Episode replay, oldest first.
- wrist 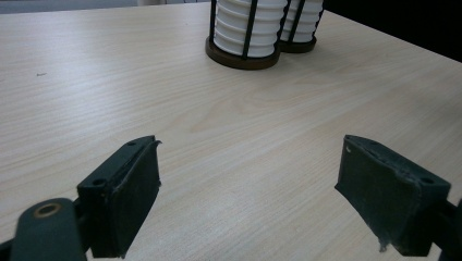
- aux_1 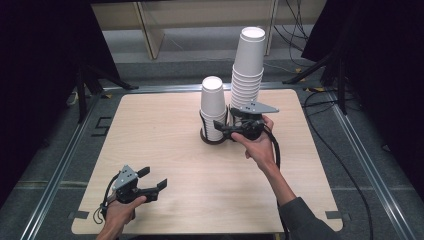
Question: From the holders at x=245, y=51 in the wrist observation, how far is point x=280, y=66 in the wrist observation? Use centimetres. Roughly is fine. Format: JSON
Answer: {"answer_cm": 6}

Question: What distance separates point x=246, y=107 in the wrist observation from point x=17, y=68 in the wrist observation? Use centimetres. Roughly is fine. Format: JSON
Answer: {"answer_cm": 24}

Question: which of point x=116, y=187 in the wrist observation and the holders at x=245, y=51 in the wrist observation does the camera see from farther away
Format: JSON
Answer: {"answer": "holders at x=245, y=51 in the wrist observation"}

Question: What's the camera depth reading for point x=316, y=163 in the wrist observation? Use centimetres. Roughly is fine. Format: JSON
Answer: {"answer_cm": 20}

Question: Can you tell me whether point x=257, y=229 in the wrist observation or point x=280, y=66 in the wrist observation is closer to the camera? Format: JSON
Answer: {"answer": "point x=257, y=229 in the wrist observation"}

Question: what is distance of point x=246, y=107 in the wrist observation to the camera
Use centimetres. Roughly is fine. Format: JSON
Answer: {"answer_cm": 25}

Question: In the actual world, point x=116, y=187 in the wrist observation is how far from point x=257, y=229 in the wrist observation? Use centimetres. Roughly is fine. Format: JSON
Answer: {"answer_cm": 11}

